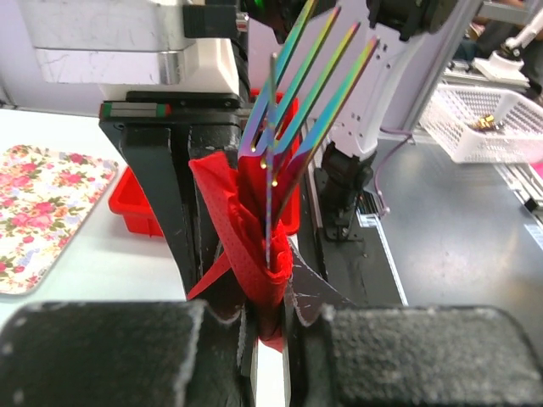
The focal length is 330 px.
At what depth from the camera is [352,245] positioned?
0.596 metres

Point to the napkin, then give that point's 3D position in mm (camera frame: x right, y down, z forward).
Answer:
[254, 234], at (-5, 8, 88)

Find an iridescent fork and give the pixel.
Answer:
(315,93)

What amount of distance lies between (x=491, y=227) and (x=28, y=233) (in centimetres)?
86.0

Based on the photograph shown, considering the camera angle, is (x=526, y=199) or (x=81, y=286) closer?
(x=81, y=286)

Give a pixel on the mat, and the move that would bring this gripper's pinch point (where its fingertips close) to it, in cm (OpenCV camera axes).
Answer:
(43, 203), offset (-39.7, -2.1, 41.8)

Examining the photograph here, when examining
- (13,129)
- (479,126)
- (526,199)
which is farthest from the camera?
(479,126)

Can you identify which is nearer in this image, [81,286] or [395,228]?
[81,286]

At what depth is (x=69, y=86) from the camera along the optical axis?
0.793m

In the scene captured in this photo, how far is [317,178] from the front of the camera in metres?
0.688

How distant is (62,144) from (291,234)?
20.66 inches

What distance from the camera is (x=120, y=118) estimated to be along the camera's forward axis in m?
0.145

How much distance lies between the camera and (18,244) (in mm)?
506

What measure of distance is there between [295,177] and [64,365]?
0.069m

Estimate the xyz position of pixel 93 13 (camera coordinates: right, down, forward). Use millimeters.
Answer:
(-51, -54, 93)

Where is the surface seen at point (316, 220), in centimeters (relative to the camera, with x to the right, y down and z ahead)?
(7.9, 2.7, 63.0)

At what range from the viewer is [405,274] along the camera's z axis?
570mm

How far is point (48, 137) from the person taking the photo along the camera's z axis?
691mm

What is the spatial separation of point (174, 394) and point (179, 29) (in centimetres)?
10.5

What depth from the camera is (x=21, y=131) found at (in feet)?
2.279
